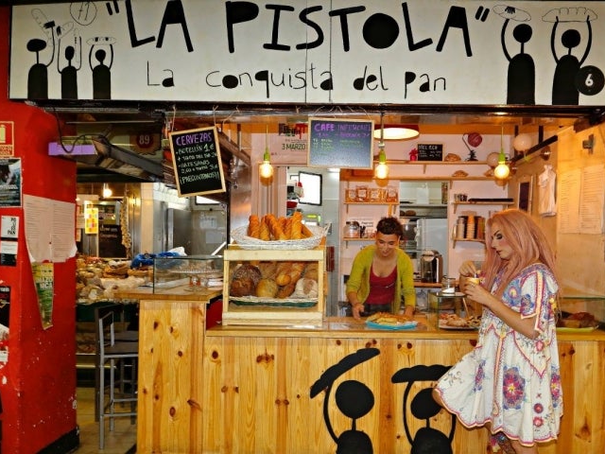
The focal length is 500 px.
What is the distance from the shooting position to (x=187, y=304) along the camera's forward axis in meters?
3.60

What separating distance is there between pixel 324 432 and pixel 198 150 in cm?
226

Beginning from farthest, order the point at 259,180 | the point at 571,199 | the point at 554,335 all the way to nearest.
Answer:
the point at 259,180 > the point at 571,199 > the point at 554,335

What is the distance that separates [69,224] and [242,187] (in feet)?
10.4

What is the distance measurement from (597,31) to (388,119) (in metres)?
1.56

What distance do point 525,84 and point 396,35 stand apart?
0.98 meters

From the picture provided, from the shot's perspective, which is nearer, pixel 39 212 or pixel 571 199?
pixel 39 212

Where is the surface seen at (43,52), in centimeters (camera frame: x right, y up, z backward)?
(-190, 128, -365)

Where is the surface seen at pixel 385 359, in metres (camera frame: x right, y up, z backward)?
(0.58, -0.93, -3.56)

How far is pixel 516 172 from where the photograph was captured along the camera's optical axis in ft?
24.6

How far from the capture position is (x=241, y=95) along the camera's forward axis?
3.65 m

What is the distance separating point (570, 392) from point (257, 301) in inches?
89.8

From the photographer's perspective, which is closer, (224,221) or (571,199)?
(571,199)

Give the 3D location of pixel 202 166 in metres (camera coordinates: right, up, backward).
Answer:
(-0.76, 0.46, -3.84)

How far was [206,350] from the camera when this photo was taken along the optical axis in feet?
11.7

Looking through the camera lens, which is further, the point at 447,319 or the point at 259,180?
the point at 259,180

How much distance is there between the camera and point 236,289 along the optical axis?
3.68 metres

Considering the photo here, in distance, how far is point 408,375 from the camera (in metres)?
3.53

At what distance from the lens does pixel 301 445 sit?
11.7 feet

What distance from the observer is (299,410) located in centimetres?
355

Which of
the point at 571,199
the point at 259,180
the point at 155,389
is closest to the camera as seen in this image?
the point at 155,389

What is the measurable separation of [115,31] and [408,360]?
3.17m

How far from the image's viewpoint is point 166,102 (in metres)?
3.69
